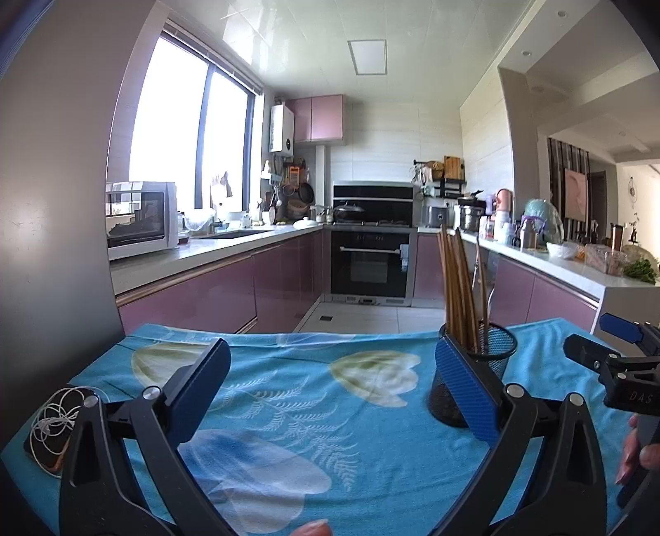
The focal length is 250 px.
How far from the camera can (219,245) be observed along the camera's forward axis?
3.203 ft

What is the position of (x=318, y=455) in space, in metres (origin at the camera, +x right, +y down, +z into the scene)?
(-0.013, 0.179, 0.192)

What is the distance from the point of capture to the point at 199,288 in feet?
2.548

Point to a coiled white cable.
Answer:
(54, 425)

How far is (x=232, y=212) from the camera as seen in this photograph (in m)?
1.798

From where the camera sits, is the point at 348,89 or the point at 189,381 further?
the point at 348,89

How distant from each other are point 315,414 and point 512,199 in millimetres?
1920

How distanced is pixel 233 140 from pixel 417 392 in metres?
2.418

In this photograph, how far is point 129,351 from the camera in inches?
12.22

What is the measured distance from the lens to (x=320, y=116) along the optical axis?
250.9cm

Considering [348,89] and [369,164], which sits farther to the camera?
[369,164]

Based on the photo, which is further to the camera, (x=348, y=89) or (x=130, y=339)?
(x=348, y=89)

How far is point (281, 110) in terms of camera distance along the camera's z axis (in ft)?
7.427

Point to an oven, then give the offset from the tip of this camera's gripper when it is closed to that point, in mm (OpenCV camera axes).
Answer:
(371,264), offset (379, -57, 2339)

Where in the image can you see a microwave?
[138, 219]

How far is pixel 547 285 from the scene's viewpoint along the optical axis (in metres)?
0.708

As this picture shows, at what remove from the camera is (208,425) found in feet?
0.692

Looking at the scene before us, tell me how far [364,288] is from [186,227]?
5.783 ft

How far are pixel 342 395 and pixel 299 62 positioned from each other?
96.96 inches

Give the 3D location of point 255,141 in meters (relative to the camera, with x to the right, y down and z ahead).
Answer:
(-0.754, -1.242, 2.219)
